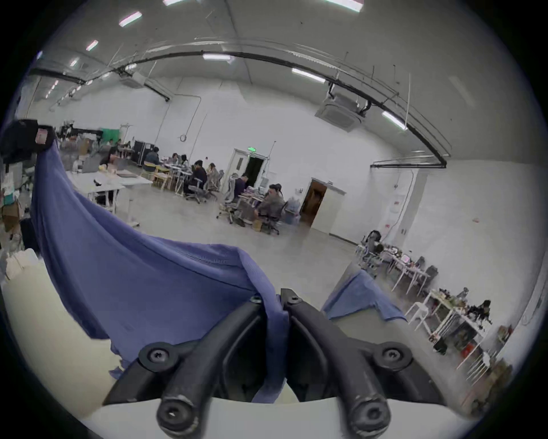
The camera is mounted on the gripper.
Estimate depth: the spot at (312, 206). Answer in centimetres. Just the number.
724.0
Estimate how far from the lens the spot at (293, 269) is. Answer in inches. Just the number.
114.8
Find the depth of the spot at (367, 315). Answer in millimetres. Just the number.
660
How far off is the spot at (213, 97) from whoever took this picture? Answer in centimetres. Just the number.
587.5
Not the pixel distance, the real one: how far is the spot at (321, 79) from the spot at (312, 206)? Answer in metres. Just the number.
5.277
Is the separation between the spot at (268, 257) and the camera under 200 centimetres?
no
